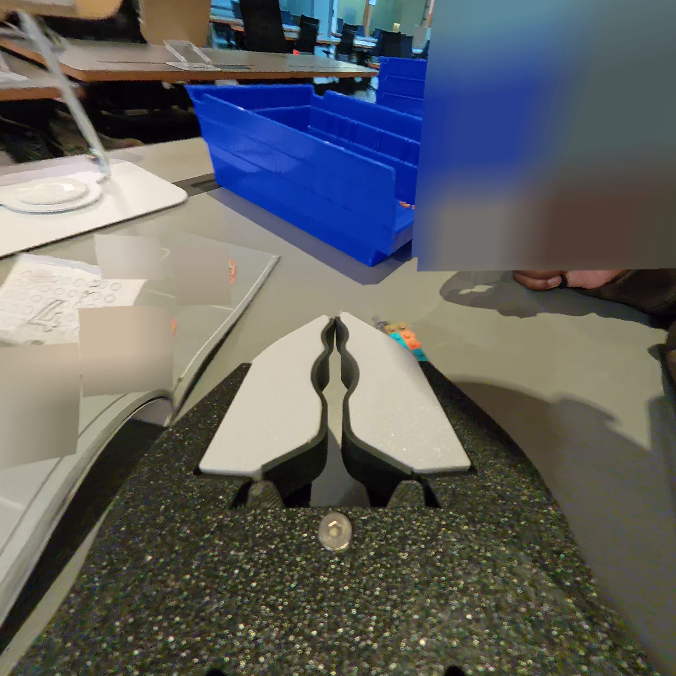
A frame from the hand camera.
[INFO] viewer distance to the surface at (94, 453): 12.2 cm
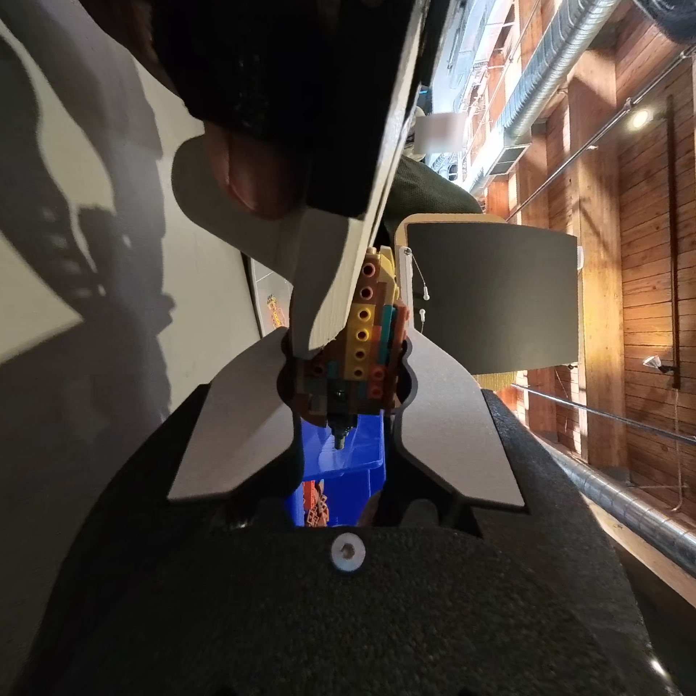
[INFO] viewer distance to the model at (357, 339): 11.0 cm
